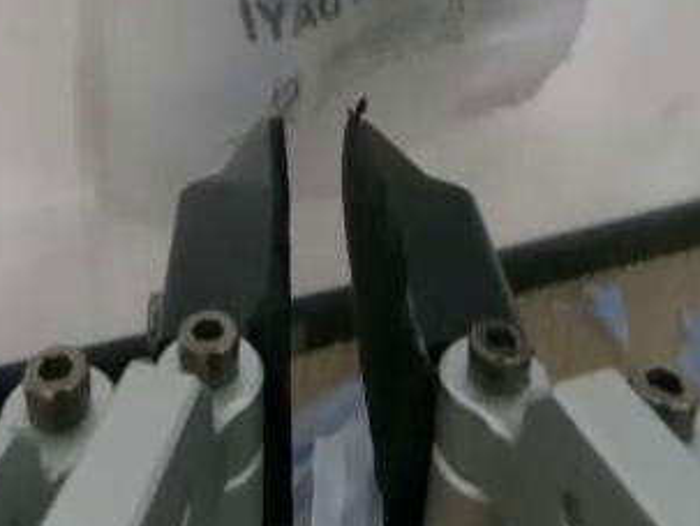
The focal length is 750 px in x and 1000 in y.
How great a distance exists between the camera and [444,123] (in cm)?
47.8

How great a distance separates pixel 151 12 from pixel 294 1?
6.0 cm

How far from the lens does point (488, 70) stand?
466 millimetres

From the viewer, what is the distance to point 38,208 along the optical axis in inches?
15.26

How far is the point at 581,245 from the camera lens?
0.71 meters

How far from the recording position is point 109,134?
1.053ft

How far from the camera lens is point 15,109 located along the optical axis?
1.124 ft

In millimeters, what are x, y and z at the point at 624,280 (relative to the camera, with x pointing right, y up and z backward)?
(257, -10, -755)

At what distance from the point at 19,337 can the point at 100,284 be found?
0.06m

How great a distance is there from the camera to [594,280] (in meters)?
0.74

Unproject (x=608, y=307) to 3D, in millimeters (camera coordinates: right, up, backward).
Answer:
(234, -29, -731)

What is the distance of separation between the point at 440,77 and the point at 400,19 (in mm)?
64

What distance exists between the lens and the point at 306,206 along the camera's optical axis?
1.617 ft

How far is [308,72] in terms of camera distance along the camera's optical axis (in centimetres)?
34.0

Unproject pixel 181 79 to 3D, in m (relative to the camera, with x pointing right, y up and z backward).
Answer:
(-0.072, 0.059, -0.312)
